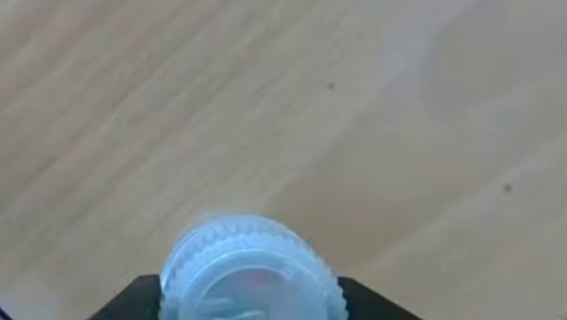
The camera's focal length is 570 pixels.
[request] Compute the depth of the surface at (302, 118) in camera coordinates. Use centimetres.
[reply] About 15.4 centimetres
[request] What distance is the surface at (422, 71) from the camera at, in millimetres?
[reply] About 158 millimetres
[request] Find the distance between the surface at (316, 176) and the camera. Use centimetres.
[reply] About 15.4 centimetres
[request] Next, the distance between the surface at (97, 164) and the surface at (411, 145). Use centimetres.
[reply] About 8.3 centimetres
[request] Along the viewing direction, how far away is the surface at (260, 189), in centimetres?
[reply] About 15.1 centimetres
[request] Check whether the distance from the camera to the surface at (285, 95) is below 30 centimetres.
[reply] Yes
